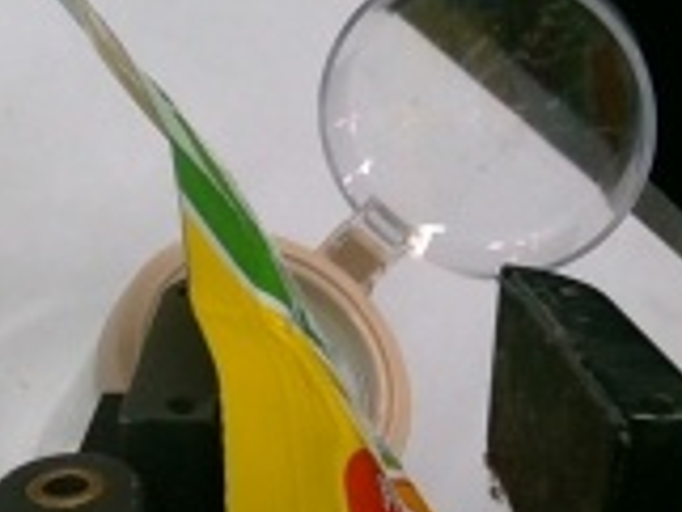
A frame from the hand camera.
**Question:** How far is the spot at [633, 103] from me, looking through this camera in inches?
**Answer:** 8.2

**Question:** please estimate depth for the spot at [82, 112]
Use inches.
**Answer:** 14.0

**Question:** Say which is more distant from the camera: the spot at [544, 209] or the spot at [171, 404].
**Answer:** spot at [544, 209]

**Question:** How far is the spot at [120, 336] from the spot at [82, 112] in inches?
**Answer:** 6.7

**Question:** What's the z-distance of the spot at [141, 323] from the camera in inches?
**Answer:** 8.4

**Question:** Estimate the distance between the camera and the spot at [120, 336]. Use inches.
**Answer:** 8.3

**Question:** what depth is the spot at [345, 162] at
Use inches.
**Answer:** 9.3

